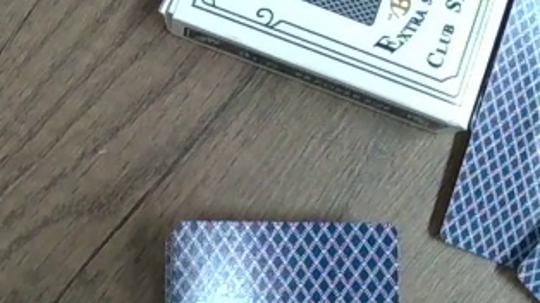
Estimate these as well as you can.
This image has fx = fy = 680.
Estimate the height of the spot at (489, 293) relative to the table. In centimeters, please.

0.0

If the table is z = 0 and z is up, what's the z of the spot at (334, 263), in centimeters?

1.6

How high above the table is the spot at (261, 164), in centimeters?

0.0

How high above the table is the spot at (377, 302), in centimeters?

1.7

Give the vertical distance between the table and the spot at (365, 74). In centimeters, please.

1.9

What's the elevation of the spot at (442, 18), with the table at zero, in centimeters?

1.9

